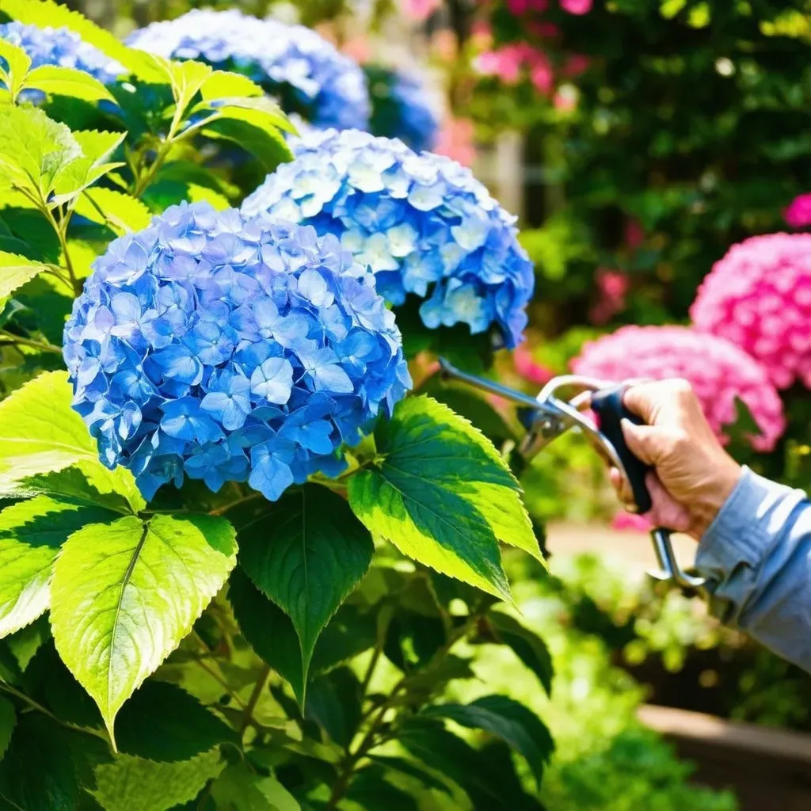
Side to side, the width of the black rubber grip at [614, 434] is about 1 inch.
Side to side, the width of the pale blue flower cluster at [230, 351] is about 7 inches.
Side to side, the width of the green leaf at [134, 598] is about 4 inches.
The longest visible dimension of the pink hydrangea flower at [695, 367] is 7 inches.
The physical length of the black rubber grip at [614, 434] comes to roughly 3 inches.
